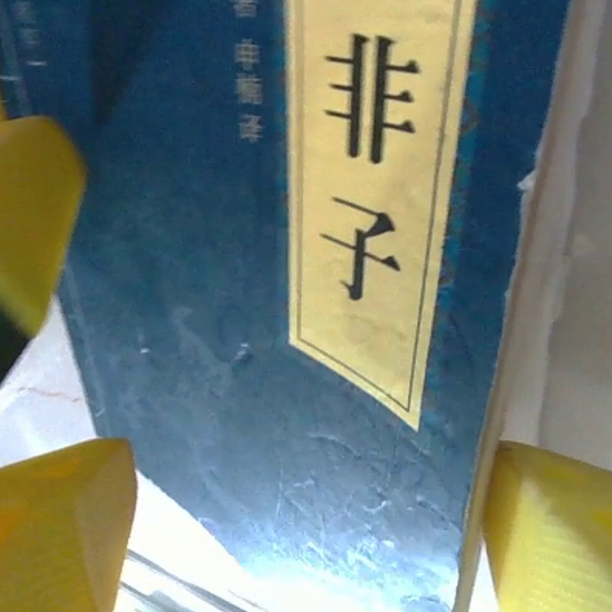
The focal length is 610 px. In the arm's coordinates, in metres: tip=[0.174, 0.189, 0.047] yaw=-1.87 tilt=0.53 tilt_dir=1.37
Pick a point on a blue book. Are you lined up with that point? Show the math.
Blue book: pixel (295, 74)
Spot straight below the gripper: (358, 398)
Offset right in the image ≈ -0.013 m
Offset up in the image ≈ 0.056 m
Image right, in the arm's axes = (cos(yaw), sin(yaw)) = (cos(-1.87), sin(-1.87)) = (-0.295, -0.956)
Image up, in the arm's axes = (-sin(yaw), cos(yaw)) = (0.956, -0.295)
Move = offset right * image right + offset up * image up = -0.013 * (-0.295, -0.956) + 0.056 * (0.956, -0.295) = (0.057, -0.004) m
Goal = tip + move = (0.174, 0.189) + (0.057, -0.004) = (0.231, 0.185) m
Distance to move = sqrt(0.057^2 + (-0.004)^2) = 0.057 m
Lined up (within 0.02 m)? 0.057 >= 0.02, so no
